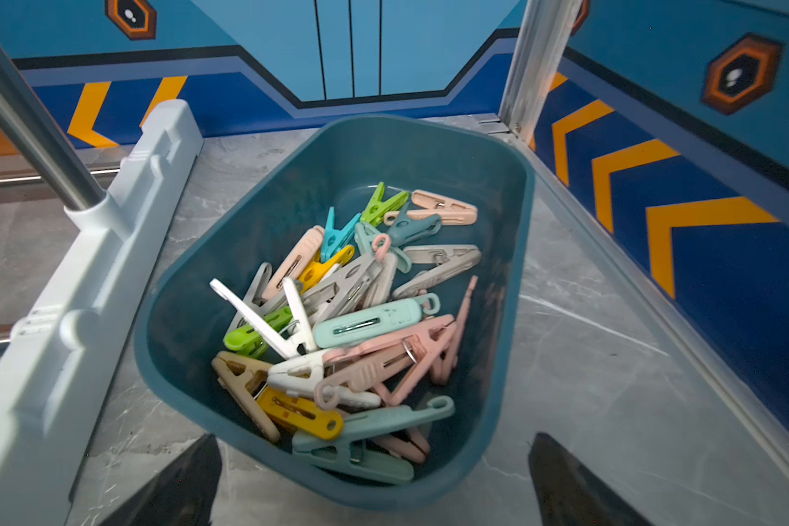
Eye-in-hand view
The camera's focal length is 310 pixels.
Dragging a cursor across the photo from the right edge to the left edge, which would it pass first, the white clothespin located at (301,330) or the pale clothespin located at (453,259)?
the pale clothespin
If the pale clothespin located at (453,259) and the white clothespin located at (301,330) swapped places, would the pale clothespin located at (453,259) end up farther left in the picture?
yes
